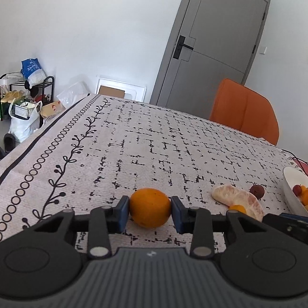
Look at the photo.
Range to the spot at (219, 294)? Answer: Around 37 mm.
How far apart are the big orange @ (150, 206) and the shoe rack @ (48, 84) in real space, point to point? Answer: ~1741 mm
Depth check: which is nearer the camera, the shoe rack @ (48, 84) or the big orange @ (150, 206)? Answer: The big orange is in front.
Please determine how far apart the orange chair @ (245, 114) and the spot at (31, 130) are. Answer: Around 1600 mm, point to point.
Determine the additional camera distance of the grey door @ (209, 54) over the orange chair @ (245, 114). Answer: Close to 623 mm.
